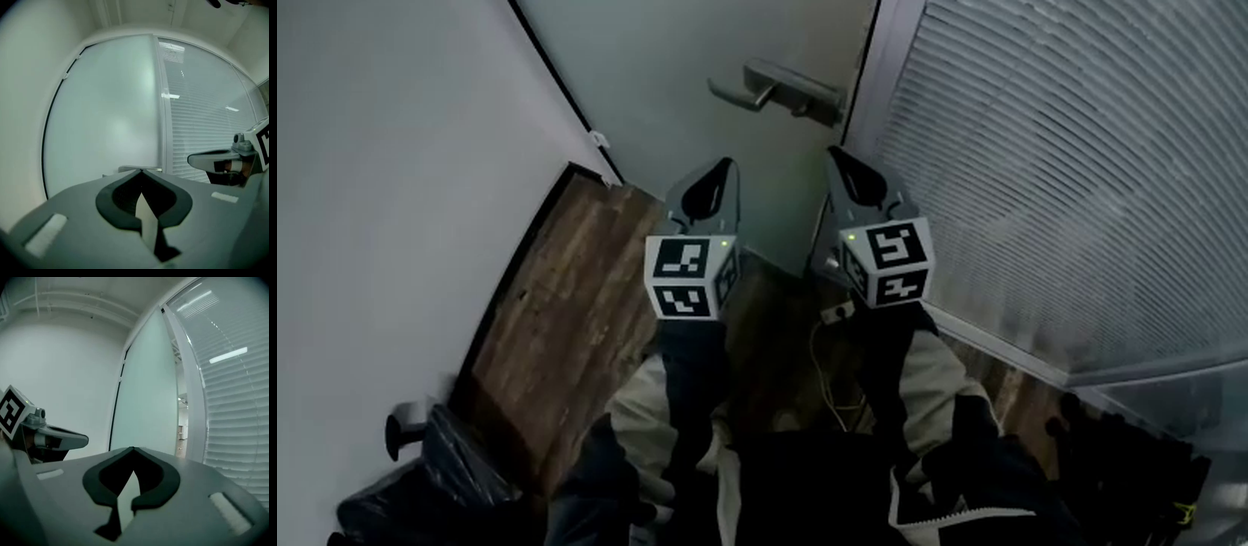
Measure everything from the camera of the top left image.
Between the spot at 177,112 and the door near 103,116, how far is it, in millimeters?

Approximately 384 mm

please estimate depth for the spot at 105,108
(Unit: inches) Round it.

Approximately 16 in

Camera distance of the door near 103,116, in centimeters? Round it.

Approximately 40 cm

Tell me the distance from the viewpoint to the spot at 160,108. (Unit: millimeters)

Approximately 371 mm

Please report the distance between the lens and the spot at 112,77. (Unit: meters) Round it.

Approximately 0.44 m

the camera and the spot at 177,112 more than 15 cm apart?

Yes

